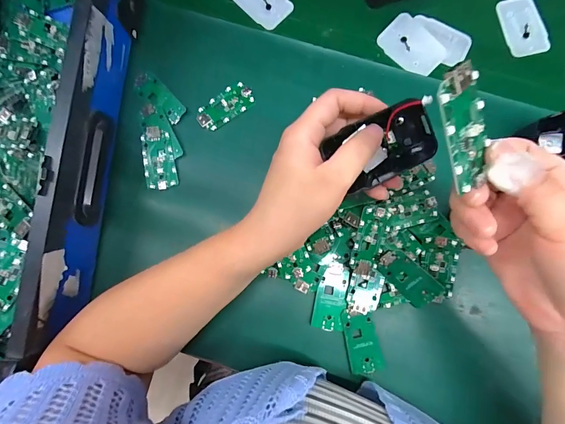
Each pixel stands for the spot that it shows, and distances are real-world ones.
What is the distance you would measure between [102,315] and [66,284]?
0.213 feet

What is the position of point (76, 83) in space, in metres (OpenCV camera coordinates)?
(-0.170, -0.106, 0.266)

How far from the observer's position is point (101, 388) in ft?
0.707

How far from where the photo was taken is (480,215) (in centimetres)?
17.6

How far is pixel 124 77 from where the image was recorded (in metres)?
0.339

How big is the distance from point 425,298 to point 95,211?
0.324m

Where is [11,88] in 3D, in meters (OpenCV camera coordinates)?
(-0.258, -0.117, 0.307)

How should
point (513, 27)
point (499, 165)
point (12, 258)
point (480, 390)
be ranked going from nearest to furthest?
point (499, 165), point (12, 258), point (480, 390), point (513, 27)

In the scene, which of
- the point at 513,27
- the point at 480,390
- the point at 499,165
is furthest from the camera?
the point at 513,27

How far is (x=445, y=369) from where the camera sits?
34.2cm

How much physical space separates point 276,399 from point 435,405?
227 mm

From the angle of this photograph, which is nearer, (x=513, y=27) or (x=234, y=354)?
(x=234, y=354)

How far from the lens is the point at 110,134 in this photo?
1.045ft

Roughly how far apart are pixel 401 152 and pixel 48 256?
0.913ft

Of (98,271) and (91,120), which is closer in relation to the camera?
(91,120)

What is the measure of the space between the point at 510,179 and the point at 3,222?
0.391 metres

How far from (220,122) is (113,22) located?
0.133 meters

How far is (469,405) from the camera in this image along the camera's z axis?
1.050ft

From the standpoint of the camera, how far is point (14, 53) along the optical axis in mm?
335

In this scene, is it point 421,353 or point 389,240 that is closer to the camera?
point 389,240

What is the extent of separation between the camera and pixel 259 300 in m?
0.315

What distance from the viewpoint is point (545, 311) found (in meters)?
0.179

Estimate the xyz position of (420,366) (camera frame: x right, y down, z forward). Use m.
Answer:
(0.152, 0.170, 0.355)
